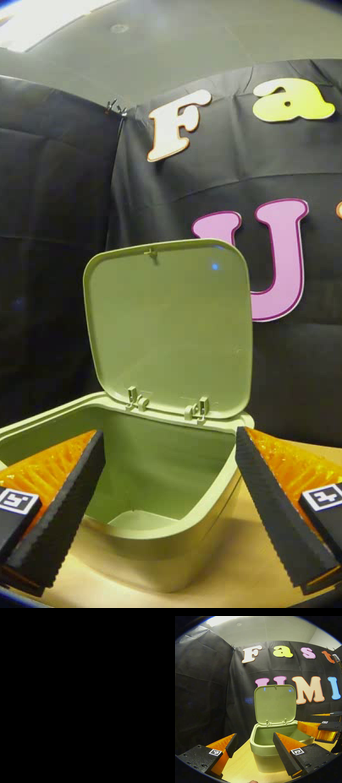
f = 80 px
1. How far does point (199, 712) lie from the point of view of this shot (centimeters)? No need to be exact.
~40 centimetres
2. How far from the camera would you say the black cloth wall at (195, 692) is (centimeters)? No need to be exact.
~38 centimetres
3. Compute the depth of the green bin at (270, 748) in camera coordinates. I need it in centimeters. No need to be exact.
~15 centimetres
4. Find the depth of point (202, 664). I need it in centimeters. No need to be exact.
~41 centimetres
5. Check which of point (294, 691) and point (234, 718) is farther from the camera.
Point (234, 718)
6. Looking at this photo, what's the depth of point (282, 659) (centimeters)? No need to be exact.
~68 centimetres
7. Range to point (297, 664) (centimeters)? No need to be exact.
~65 centimetres
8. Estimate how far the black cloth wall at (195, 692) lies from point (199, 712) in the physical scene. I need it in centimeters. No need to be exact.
~17 centimetres
